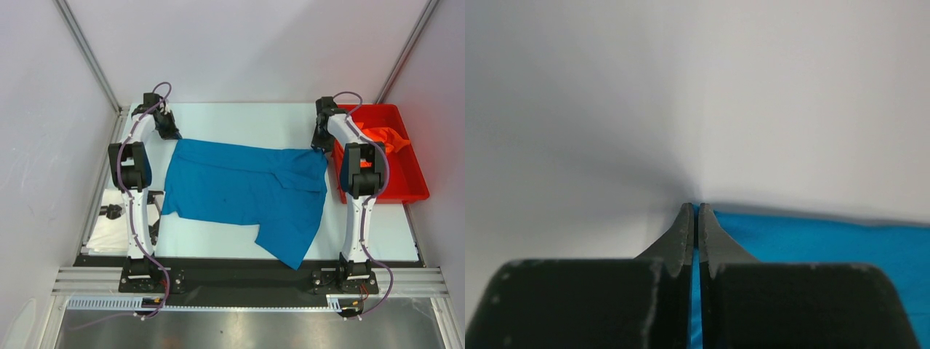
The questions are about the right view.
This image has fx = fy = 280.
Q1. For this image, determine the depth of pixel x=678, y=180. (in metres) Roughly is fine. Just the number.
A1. 0.15

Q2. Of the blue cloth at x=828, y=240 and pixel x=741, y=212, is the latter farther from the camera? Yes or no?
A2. No

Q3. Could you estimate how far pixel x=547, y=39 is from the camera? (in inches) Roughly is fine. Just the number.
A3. 4

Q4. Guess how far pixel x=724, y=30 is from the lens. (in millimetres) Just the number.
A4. 128

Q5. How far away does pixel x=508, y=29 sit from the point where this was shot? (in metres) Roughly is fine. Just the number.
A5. 0.10

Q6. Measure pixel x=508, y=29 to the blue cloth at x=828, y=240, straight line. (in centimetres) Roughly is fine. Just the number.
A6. 21

